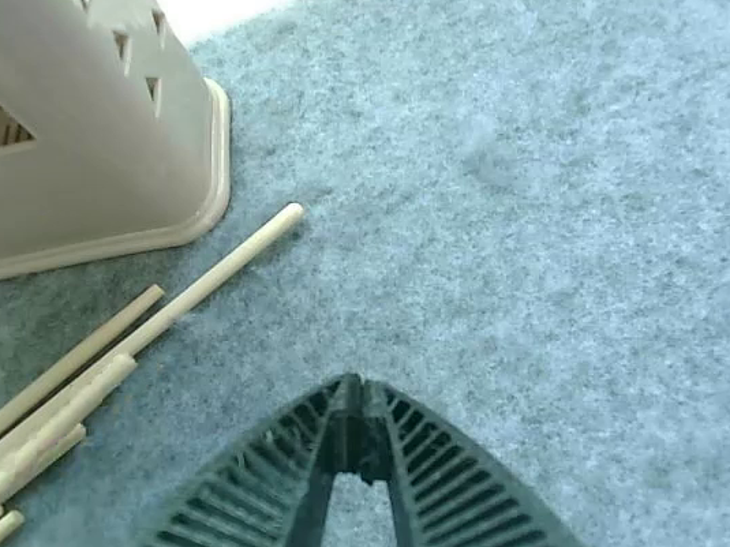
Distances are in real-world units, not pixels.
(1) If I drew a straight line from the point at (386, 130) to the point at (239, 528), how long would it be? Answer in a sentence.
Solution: The point at (239, 528) lies at a distance from the point at (386, 130) of about 6.2in.
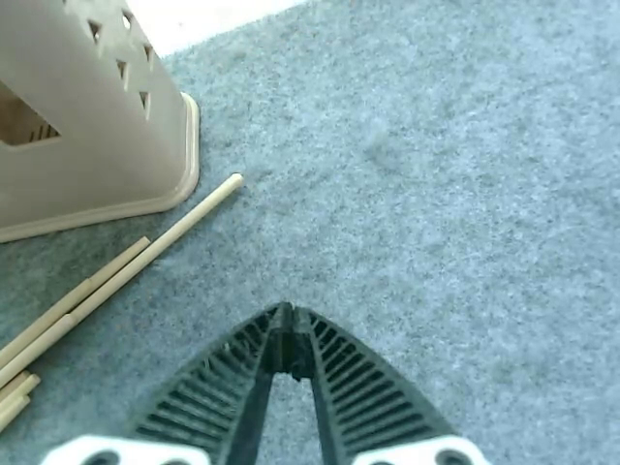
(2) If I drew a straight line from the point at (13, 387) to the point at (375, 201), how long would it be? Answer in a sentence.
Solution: The point at (375, 201) lies at a distance from the point at (13, 387) of about 6.7in.
